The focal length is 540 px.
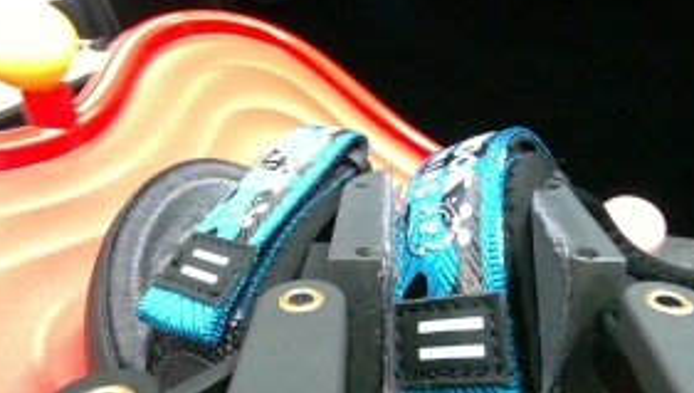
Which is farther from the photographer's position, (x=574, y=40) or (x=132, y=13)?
(x=132, y=13)

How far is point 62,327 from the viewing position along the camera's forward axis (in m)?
0.18

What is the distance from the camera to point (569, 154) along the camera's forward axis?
140.5 centimetres

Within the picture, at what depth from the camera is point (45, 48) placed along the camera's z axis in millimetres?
196

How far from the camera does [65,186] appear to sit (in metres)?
0.21

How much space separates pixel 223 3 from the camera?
5.115 ft

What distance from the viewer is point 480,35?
1.32 m

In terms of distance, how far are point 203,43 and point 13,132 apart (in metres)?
0.11

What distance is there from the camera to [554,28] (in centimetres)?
122.9

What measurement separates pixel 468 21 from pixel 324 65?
111.0cm

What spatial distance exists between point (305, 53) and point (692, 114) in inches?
48.96

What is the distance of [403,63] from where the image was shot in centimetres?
146.0

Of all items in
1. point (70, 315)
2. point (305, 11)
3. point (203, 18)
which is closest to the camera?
point (70, 315)

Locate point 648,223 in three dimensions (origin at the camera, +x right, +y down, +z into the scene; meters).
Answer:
(0.147, 0.013, 0.247)

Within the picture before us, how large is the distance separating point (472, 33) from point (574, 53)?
10.05 inches

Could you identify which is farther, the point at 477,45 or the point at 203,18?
the point at 477,45

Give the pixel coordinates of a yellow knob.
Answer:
(20,43)

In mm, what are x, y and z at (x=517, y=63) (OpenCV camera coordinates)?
(437, -342, 1321)
